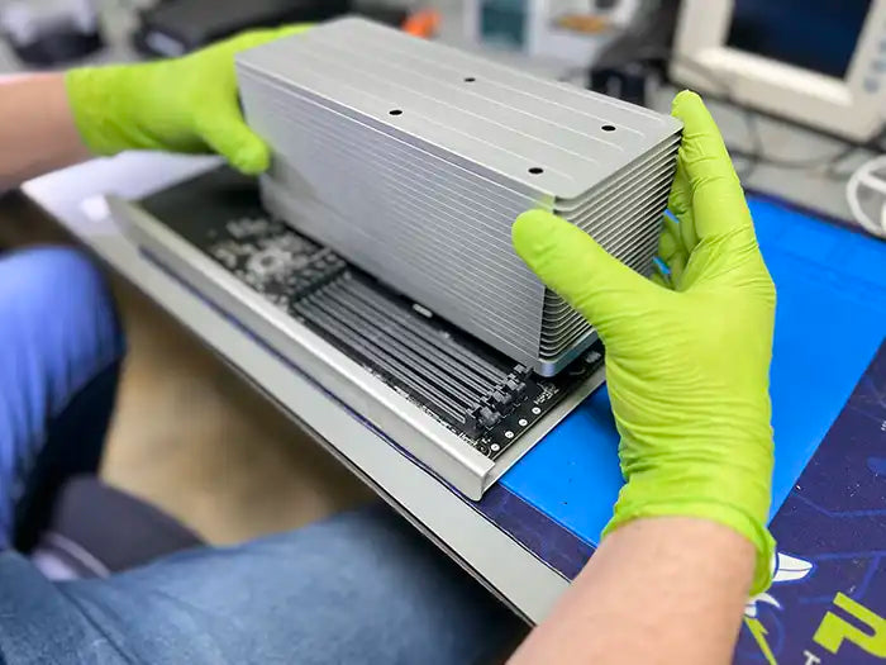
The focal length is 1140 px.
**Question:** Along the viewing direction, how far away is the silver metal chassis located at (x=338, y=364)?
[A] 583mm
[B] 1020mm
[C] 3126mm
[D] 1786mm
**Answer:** A

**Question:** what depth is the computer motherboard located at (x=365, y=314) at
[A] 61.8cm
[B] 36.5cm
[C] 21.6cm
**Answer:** A

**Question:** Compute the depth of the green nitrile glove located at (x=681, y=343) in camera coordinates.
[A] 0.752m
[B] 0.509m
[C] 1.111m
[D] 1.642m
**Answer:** B

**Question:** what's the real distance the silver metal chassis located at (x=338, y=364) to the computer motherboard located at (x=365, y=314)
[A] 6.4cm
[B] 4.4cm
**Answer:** B

